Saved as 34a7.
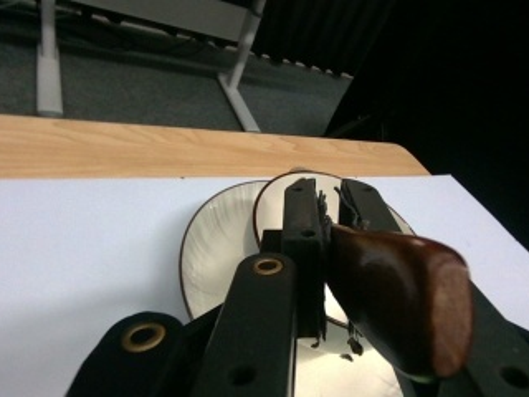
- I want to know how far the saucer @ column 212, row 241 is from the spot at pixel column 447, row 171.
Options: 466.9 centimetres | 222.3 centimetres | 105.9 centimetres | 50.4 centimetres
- 105.9 centimetres
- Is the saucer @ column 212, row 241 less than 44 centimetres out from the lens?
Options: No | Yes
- Yes
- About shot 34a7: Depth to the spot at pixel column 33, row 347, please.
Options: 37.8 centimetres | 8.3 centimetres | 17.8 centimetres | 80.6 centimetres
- 17.8 centimetres
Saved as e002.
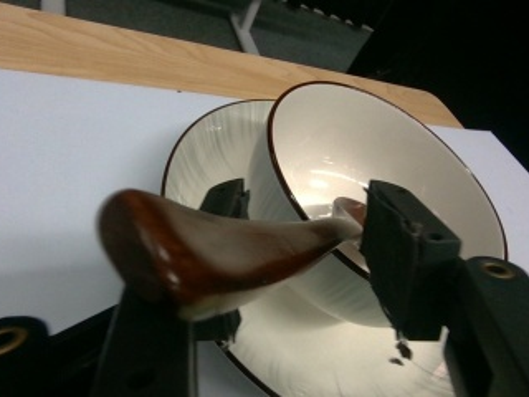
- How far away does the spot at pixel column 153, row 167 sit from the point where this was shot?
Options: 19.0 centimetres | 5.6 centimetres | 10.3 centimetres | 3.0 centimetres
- 19.0 centimetres
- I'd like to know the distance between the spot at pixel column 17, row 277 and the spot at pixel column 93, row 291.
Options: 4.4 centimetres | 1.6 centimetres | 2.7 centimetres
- 2.7 centimetres
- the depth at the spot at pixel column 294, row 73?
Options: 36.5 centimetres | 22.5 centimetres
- 36.5 centimetres
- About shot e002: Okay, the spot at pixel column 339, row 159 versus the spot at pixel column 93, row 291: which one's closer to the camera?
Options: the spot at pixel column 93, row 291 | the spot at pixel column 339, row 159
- the spot at pixel column 93, row 291
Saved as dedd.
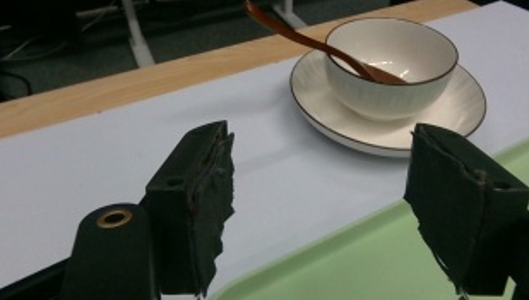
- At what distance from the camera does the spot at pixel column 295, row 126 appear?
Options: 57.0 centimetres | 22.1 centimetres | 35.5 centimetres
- 35.5 centimetres
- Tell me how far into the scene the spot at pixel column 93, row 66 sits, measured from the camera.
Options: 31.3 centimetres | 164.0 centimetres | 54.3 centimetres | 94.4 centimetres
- 164.0 centimetres
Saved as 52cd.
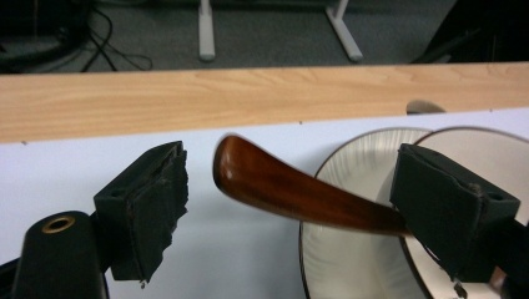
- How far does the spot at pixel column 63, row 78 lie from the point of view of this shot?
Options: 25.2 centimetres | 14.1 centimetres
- 25.2 centimetres
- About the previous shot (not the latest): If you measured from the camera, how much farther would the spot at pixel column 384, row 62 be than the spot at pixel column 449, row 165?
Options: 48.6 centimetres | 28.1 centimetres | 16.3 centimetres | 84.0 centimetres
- 28.1 centimetres
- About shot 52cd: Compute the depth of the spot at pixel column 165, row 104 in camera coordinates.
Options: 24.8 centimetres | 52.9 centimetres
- 24.8 centimetres
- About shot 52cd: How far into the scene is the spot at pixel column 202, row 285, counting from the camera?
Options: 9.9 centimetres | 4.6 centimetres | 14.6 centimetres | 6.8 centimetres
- 14.6 centimetres
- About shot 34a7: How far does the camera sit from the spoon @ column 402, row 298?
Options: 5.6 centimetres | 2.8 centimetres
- 5.6 centimetres
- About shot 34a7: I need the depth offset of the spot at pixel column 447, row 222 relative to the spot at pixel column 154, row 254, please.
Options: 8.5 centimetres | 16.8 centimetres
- 16.8 centimetres
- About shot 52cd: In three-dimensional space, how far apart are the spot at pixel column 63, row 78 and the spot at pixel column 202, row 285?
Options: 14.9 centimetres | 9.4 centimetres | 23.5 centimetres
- 23.5 centimetres
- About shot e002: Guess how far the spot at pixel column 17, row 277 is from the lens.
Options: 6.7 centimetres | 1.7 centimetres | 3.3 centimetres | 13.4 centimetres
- 13.4 centimetres
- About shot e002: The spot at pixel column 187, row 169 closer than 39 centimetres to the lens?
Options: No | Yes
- Yes
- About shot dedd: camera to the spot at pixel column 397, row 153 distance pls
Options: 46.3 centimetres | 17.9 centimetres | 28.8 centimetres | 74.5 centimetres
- 28.8 centimetres
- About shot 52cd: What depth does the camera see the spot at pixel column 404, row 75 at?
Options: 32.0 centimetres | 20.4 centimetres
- 32.0 centimetres
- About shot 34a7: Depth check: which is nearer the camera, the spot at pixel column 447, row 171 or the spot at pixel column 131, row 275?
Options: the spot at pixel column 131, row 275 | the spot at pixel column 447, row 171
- the spot at pixel column 131, row 275
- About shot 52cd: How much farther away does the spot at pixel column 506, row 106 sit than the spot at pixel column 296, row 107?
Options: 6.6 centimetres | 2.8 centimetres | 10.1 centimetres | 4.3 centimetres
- 4.3 centimetres
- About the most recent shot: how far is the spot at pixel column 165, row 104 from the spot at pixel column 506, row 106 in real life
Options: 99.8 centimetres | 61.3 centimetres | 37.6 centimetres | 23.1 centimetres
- 37.6 centimetres
